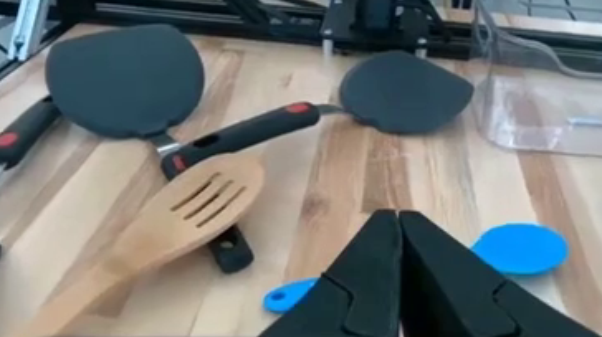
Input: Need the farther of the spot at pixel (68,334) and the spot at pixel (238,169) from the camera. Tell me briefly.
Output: The spot at pixel (238,169), it's more distant.
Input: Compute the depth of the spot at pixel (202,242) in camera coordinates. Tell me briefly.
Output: Roughly 339 mm from the viewpoint.
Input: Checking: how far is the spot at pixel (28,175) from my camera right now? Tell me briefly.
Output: That's 421 mm.
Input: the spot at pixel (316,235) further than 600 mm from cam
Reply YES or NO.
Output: NO
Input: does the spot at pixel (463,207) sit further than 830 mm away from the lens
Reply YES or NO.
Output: NO
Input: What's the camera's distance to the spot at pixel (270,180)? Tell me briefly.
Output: I'd estimate 423 mm.
